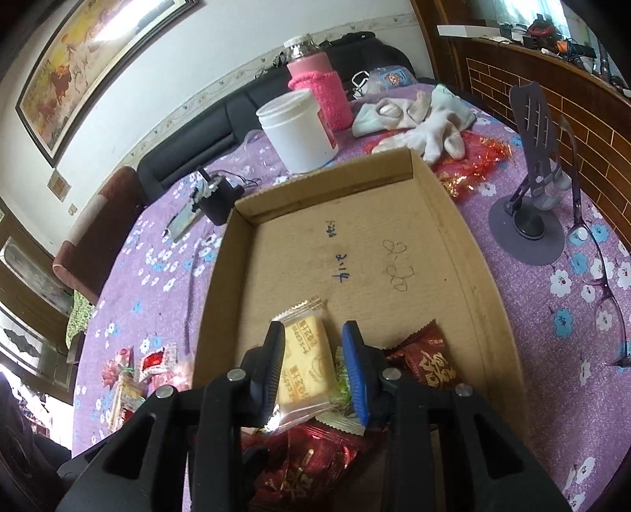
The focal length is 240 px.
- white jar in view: yep
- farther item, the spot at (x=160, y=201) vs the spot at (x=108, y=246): spot at (x=108, y=246)
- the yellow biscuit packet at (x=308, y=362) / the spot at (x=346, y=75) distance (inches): 55
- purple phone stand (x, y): can't see any purple phone stand
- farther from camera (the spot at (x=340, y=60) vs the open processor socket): can't see any open processor socket
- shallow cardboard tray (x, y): (x=454, y=236)
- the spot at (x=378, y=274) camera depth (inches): 7
